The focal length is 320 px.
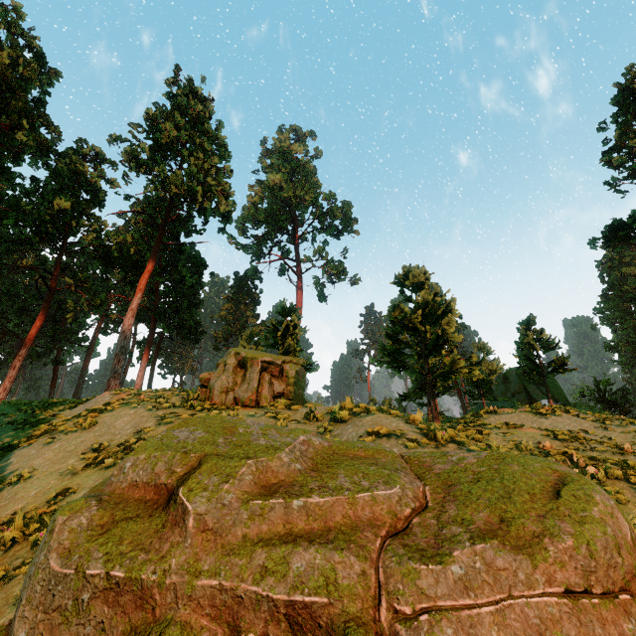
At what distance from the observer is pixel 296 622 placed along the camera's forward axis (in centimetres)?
206

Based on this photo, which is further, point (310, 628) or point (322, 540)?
point (322, 540)

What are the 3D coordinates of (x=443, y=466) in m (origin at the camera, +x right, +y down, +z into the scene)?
(1.33, 1.58, 3.38)

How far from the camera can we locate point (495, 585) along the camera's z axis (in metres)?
2.07

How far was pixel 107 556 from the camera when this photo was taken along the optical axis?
96.3 inches

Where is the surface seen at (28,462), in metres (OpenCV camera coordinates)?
(-8.59, 4.29, 9.43)

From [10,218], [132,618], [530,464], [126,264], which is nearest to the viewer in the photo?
[132,618]

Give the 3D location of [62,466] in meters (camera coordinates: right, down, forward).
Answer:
(-7.20, 4.18, 8.95)

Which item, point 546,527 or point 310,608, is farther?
point 546,527

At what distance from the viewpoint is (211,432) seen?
3.66 metres

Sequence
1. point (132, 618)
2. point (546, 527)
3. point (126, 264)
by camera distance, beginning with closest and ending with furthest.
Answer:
point (132, 618) → point (546, 527) → point (126, 264)

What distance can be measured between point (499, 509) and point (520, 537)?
253 mm

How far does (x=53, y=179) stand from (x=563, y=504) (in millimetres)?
41976

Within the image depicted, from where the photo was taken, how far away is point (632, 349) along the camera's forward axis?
47562mm

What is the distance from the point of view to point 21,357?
25.9m

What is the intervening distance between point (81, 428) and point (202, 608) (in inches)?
443

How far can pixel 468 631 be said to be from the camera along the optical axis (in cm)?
189

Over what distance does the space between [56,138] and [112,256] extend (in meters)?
10.0

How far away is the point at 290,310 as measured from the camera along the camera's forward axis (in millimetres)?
17516

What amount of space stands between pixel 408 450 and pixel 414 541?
5.86 m

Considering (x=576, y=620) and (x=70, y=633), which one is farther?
(x=70, y=633)

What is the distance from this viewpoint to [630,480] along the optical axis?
27.8 feet

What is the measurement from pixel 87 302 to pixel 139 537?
32.2 metres
